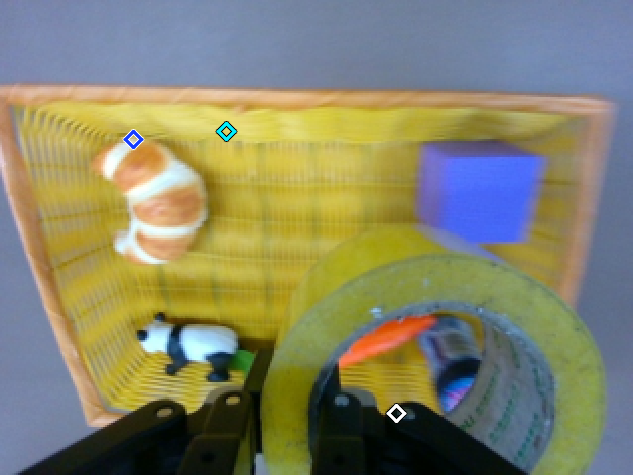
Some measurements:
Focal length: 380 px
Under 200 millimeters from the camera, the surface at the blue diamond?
No

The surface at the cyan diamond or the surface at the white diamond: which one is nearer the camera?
The surface at the white diamond

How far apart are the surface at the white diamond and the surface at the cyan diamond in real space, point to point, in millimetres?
239 millimeters

